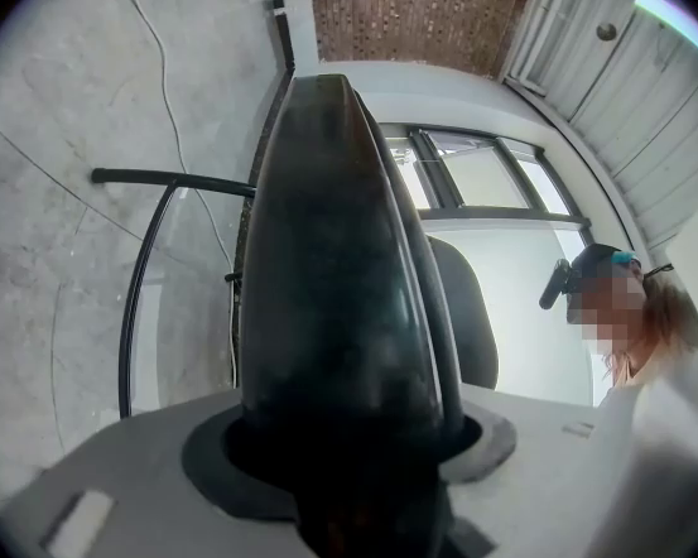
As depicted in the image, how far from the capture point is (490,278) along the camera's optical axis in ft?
3.00

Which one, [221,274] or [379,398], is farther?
[221,274]

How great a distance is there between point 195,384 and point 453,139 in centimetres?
208.1

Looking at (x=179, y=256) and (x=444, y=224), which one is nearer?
(x=179, y=256)

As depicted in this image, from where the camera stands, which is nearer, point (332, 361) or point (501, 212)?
point (332, 361)

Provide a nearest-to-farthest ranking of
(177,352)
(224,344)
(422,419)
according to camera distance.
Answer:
1. (422,419)
2. (177,352)
3. (224,344)

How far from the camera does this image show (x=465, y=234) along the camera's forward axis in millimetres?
1014

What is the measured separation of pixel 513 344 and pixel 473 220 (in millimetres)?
706

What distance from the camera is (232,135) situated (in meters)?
0.56

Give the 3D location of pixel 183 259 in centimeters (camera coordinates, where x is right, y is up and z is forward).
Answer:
(-38.9, 4.8, 36.6)

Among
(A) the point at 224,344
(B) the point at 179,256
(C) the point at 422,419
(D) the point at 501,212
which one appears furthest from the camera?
(D) the point at 501,212

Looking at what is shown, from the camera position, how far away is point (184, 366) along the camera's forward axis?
32.1 centimetres

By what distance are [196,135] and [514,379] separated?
162.4 cm

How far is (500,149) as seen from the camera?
1203mm

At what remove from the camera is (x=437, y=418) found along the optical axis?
62 mm

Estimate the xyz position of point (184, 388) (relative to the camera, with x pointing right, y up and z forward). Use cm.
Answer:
(-35.9, -23.6, 30.3)

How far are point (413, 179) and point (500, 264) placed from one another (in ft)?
2.67

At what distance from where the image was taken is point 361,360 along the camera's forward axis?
0.07 m

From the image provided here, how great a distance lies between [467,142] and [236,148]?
1.73 m

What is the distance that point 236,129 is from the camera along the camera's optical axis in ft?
1.92

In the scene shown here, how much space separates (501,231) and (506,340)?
2.218 ft

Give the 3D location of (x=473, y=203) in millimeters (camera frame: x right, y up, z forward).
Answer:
(864, 526, 1137)

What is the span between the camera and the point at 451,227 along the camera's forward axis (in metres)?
0.99
